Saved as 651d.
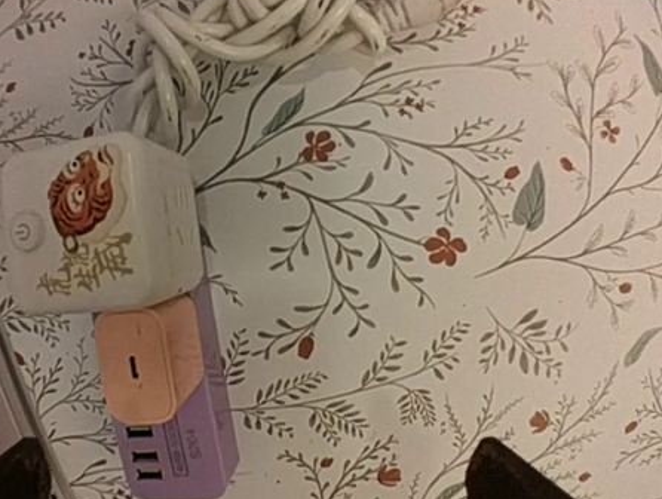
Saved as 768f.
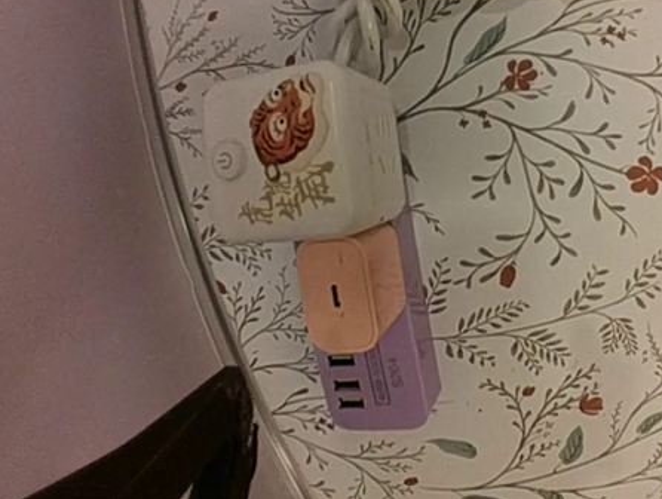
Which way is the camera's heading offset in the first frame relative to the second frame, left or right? right
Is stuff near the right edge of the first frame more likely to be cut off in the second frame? yes
